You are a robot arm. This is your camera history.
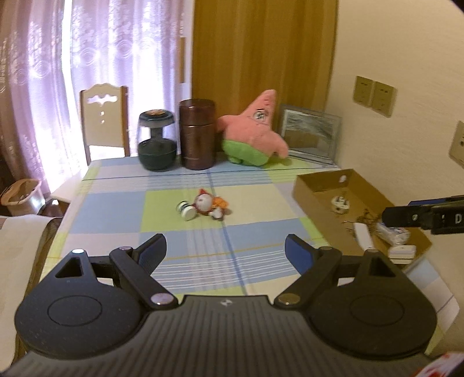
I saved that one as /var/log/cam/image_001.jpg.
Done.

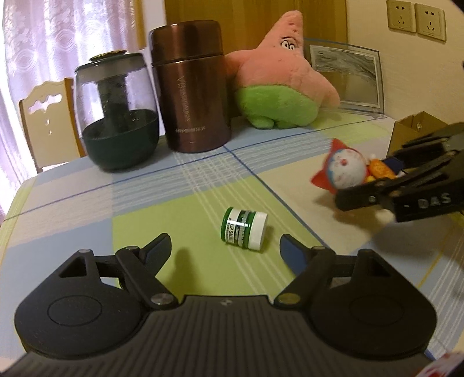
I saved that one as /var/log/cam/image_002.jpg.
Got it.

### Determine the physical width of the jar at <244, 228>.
approximately 1.3 inches

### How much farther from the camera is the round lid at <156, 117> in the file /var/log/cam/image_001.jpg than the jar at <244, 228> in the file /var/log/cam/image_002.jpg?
15.2 inches

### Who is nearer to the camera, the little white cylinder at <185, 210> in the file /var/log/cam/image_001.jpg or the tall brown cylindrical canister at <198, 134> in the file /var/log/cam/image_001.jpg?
the little white cylinder

